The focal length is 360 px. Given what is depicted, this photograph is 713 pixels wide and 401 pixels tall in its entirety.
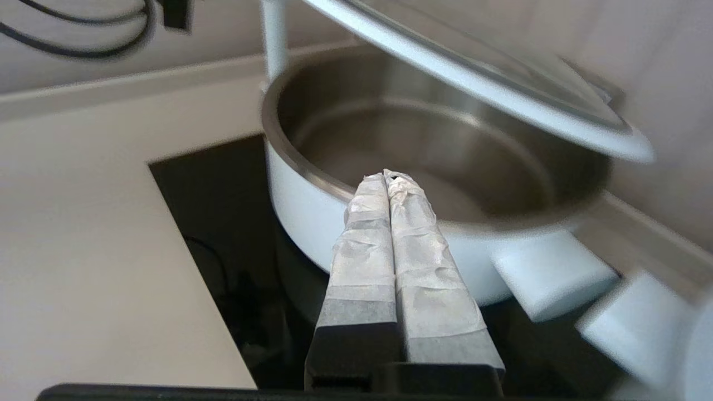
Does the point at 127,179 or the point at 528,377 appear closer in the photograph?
the point at 528,377

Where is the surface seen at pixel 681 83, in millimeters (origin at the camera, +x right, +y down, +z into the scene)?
(326, -120, 357)

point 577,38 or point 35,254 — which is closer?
point 35,254

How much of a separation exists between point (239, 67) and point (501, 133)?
1.377ft

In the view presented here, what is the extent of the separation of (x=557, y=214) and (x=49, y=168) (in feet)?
1.624

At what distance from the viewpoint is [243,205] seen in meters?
0.370

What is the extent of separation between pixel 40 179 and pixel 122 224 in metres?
0.124

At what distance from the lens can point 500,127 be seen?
427 millimetres

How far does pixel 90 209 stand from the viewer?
0.347 metres

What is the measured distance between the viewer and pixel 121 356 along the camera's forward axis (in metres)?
0.249

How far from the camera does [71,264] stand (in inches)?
11.81

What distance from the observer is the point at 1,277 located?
28.6cm

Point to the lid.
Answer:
(473, 72)

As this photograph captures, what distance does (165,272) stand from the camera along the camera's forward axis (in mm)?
303

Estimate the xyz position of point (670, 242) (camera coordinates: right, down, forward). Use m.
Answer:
(0.341, 0.044, 0.386)

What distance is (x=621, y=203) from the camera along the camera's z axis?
1.397ft

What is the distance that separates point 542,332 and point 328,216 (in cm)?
20.1

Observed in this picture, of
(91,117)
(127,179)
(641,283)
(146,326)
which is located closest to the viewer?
(641,283)
